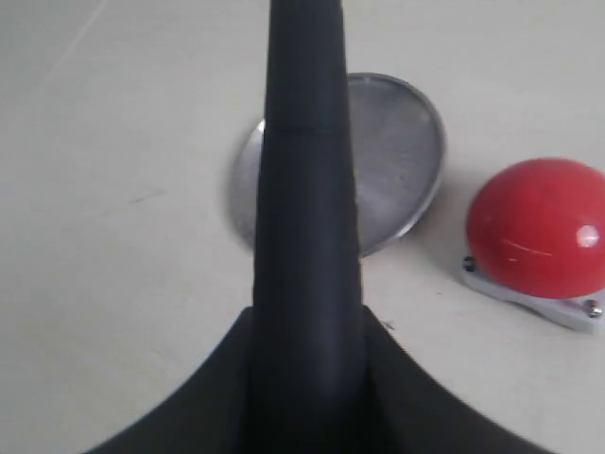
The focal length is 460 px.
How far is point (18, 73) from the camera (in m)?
0.83
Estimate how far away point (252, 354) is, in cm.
8.6
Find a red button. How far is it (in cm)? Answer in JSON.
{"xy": [536, 218], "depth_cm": 26.5}
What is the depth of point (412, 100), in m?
0.41
